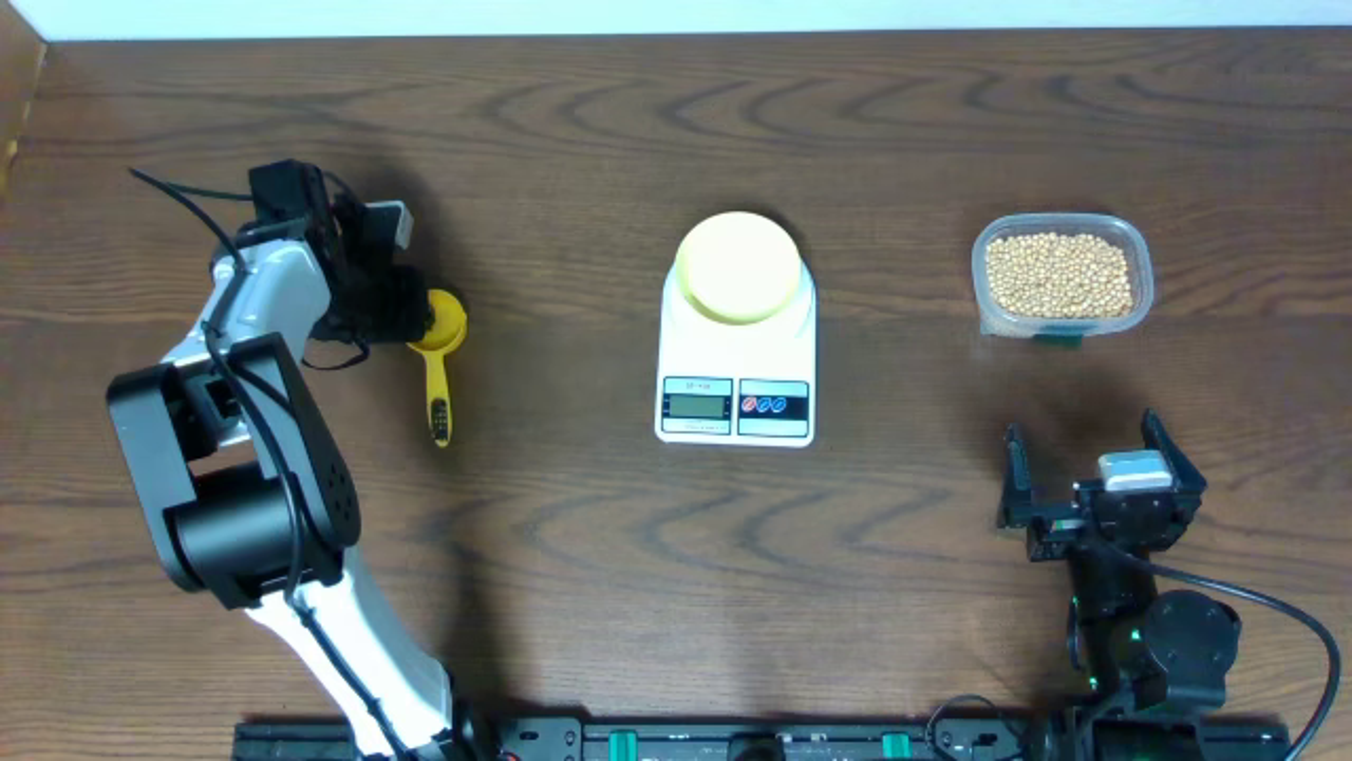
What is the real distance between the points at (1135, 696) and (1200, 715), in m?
0.038
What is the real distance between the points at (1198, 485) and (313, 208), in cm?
70.7
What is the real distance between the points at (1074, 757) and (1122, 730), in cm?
3.7
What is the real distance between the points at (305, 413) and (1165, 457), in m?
0.589
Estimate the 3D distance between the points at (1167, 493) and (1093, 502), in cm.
6.9
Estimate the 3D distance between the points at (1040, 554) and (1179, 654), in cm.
15.5
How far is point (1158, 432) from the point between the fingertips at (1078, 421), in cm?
5.7
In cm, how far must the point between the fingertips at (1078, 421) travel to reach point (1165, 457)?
6.8
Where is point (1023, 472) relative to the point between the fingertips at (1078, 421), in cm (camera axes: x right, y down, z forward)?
-5.4, 3.6, -3.2
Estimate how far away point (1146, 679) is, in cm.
60.6
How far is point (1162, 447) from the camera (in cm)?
70.8
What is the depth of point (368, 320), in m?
0.845
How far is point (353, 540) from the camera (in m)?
0.547
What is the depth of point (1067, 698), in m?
0.708
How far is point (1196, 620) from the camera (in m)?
0.588
